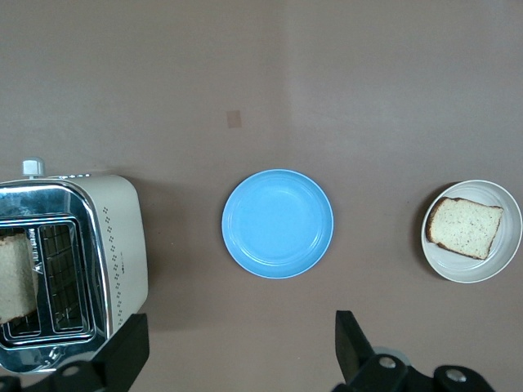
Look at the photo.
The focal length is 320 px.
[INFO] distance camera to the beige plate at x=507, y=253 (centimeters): 59.8
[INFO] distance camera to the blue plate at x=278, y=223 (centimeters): 58.0
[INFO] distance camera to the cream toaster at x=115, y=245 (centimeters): 43.3
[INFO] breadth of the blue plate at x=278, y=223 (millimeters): 201
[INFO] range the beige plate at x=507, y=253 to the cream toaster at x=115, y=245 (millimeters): 689
